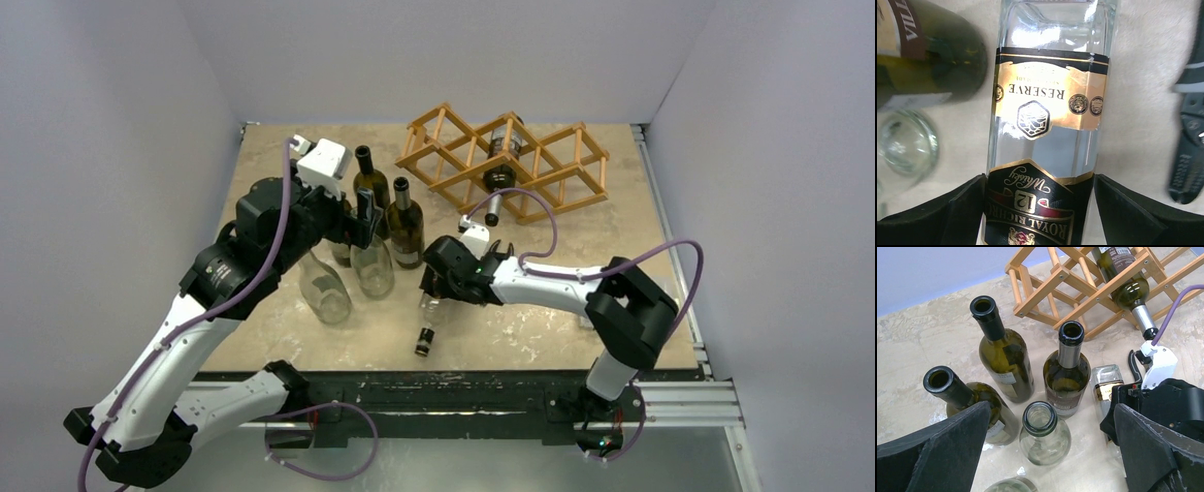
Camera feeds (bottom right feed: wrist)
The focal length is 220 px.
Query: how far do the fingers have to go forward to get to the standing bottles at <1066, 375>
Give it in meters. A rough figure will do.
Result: About 0.12 m.
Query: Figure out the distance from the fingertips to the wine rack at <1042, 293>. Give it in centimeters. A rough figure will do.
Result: About 28 cm.
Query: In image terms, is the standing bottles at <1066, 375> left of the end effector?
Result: No.
